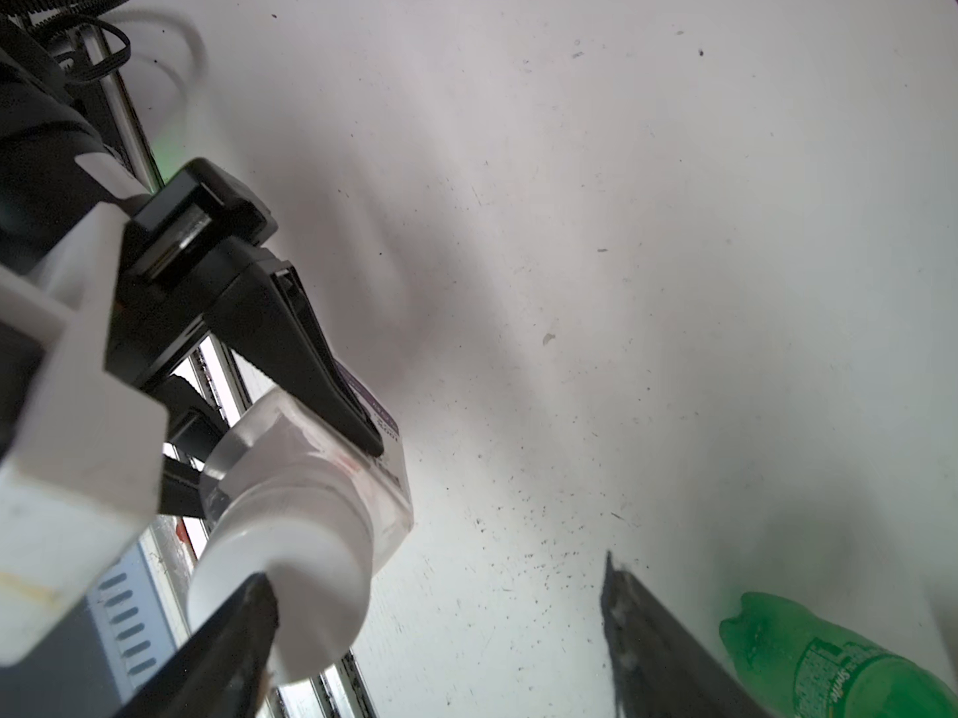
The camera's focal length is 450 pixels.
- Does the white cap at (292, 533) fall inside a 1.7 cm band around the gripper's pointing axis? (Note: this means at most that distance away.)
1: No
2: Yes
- 1
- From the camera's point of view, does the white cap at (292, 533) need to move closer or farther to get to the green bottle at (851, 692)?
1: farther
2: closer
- 1
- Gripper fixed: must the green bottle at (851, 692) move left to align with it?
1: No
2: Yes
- 2
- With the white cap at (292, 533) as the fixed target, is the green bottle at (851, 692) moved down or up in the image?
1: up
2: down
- 1
